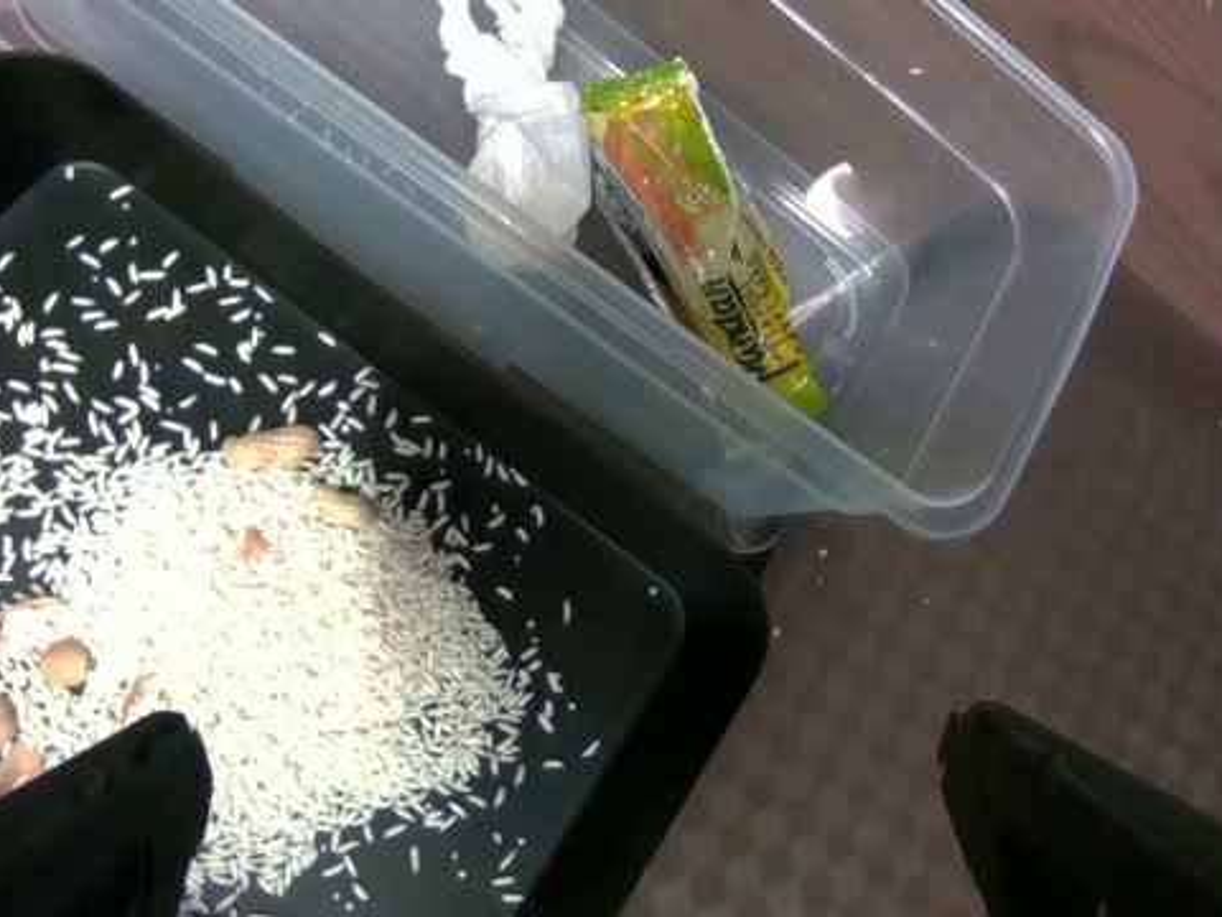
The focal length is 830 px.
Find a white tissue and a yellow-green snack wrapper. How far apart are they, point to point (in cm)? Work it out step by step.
White tissue: at (530, 164), depth ≈ 25.2 cm
Yellow-green snack wrapper: at (691, 215), depth ≈ 27.7 cm
Offset in the image plane ≈ 5.3 cm
Depth offset = 27.7 - 25.2 = 2.5 cm
Straight-line distance = sqrt(offset in the image plane^2 + depth offset^2) = sqrt(5.3^2 + 2.5^2) = 5.9 cm
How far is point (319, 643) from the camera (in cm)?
24.5
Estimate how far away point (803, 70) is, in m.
0.26
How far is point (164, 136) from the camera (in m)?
0.23
